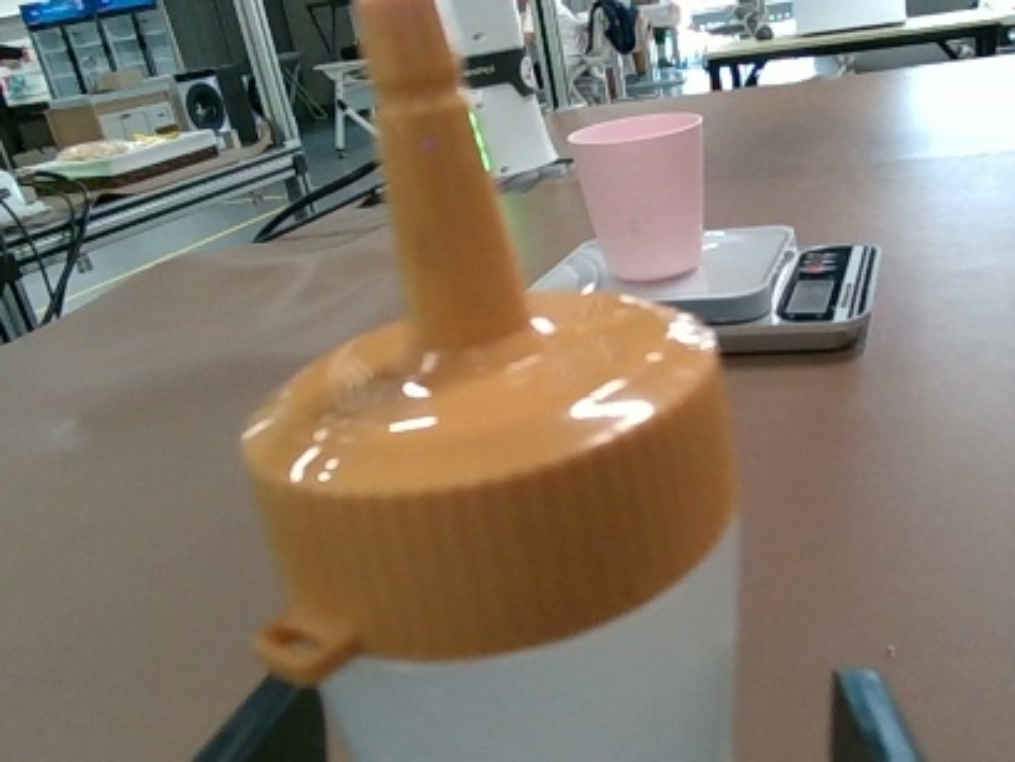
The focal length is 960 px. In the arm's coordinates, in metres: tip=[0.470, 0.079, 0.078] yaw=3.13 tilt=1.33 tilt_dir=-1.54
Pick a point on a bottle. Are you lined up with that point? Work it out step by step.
Bottle: at (497, 480)
Where the gripper would land if lowered straight down: below the image
Offset right in the image ≈ 0.009 m
Offset up in the image ≈ -0.056 m, ignoring height (the point only appears above the landing spot because of the viewpoint)
Image right, in the arm's axes = (cos(yaw), sin(yaw)) = (cos(3.13), sin(3.13)) = (-1.000, 0.012)
Image up, in the arm's axes = (-sin(yaw), cos(yaw)) = (-0.012, -1.000)
Move = offset right × image right + offset up × image up = 0.009 × (-1.000, 0.012) + (-0.056) × (-0.012, -1.000) = (-0.008, 0.056) m
Goal = tip + move = (0.470, 0.079) + (-0.008, 0.056) = (0.462, 0.135) m
Distance to move = √((-0.008)² + 0.056²) = 0.057 m
Lined up (within 0.02 m)? 0.057 ≥ 0.02, so no
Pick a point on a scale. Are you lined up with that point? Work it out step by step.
Scale: at (773, 294)
Where the gripper would land if lowered straight down: below the image
Offset right in the image ≈ 0.074 m
Offset up in the image ≈ 0.374 m
Image right, in the arm's axes = (cos(yaw), sin(yaw)) = (cos(3.13), sin(3.13)) = (-1.000, 0.012)
Image up, in the arm's axes = (-sin(yaw), cos(yaw)) = (-0.012, -1.000)
Move = offset right × image right + offset up × image up = 0.074 × (-1.000, 0.012) + 0.374 × (-0.012, -1.000) = (-0.078, -0.373) m
Goal = tip + move = (0.470, 0.079) + (-0.078, -0.373) = (0.392, -0.294) m
Distance to move = √((-0.078)² + (-0.373)²) = 0.381 m
Lined up (within 0.02 m)? 0.381 ≥ 0.02, so no
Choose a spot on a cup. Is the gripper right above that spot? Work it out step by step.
Cup: at (639, 167)
Where the gripper would land if lowered straight down: below the image
Offset right in the image ≈ 0.012 m
Offset up in the image ≈ 0.383 m
Image right, in the arm's axes = (cos(yaw), sin(yaw)) = (cos(3.13), sin(3.13)) = (-1.000, 0.012)
Image up, in the arm's axes = (-sin(yaw), cos(yaw)) = (-0.012, -1.000)
Move = offset right × image right + offset up × image up = 0.012 × (-1.000, 0.012) + 0.383 × (-0.012, -1.000) = (-0.017, -0.383) m
Goal = tip + move = (0.470, 0.079) + (-0.017, -0.383) = (0.453, -0.304) m
Distance to move = √((-0.017)² + (-0.383)²) = 0.383 m
Lined up (within 0.02 m)? 0.383 ≥ 0.02, so no
